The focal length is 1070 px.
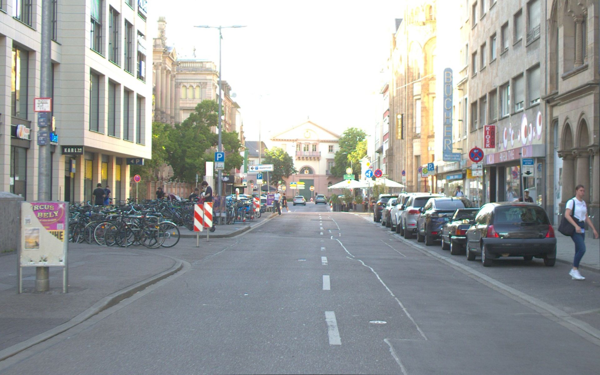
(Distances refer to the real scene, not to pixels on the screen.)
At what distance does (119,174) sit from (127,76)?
8460 mm

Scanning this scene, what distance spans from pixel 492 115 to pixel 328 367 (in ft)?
172

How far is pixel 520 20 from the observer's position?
5097 centimetres

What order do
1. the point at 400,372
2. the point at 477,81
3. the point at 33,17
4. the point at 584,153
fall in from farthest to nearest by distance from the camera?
1. the point at 477,81
2. the point at 33,17
3. the point at 584,153
4. the point at 400,372

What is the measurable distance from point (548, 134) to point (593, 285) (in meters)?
24.8

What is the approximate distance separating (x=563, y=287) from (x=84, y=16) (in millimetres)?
41484

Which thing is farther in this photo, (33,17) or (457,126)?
(457,126)

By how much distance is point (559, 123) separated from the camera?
42.5 m

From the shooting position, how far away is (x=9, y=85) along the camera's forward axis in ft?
153

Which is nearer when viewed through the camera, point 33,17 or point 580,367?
point 580,367

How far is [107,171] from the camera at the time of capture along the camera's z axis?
219 feet

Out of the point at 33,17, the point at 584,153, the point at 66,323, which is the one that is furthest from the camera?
the point at 33,17

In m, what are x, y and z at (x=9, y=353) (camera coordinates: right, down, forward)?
(-2.86, 1.67, 10.61)

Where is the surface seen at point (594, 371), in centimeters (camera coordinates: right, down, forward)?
(286, 179, 1031)

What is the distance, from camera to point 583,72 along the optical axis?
38058 mm

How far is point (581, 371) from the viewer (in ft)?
33.8

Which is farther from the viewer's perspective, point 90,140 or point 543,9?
point 90,140

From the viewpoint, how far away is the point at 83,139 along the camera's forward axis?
186ft

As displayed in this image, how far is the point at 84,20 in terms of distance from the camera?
2230 inches

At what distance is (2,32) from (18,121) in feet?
14.3

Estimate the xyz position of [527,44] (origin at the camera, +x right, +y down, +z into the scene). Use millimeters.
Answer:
(10765, -6481, 50330)

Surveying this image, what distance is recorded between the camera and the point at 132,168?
76.2m

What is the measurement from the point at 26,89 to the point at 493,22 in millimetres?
26320
